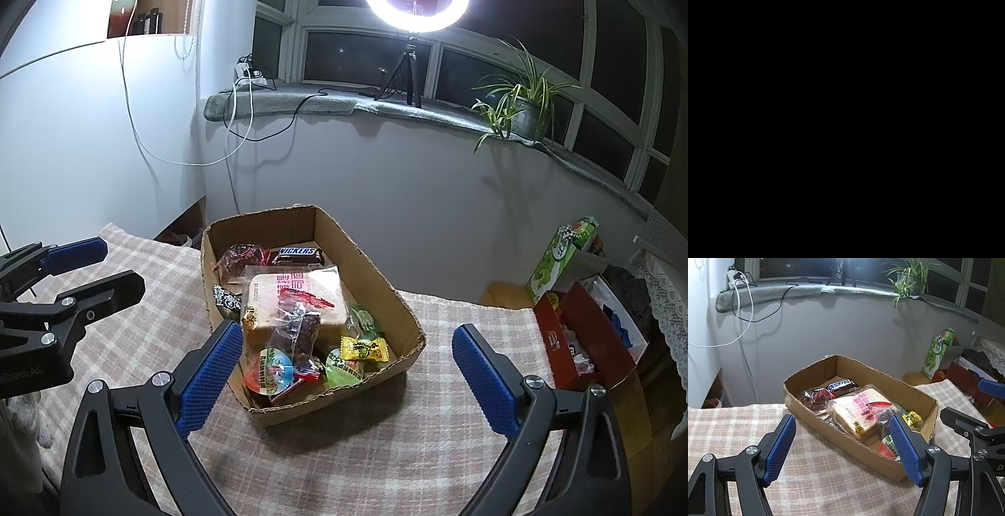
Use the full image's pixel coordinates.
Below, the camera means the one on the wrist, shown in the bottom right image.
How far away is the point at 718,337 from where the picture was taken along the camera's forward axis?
0.51 metres

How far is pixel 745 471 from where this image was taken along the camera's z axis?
5.6 cm

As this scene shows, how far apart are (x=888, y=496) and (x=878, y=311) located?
66.3 cm

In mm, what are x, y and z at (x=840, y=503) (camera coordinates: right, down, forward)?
(-8, 163, 188)

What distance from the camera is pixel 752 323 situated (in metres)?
0.53

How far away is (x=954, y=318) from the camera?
77.4 centimetres

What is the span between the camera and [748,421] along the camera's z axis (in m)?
0.27

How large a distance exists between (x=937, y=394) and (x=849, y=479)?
328 millimetres

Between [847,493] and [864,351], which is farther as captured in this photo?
[864,351]

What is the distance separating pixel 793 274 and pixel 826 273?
274 millimetres

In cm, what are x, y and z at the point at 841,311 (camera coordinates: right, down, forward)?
(-2.1, -29.8, 60.6)

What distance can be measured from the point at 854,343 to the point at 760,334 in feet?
1.32

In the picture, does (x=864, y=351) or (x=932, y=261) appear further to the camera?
(x=932, y=261)

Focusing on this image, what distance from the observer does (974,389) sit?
666 millimetres

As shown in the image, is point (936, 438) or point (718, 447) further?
point (936, 438)

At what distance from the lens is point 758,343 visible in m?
0.58

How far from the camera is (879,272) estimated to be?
1.19 metres
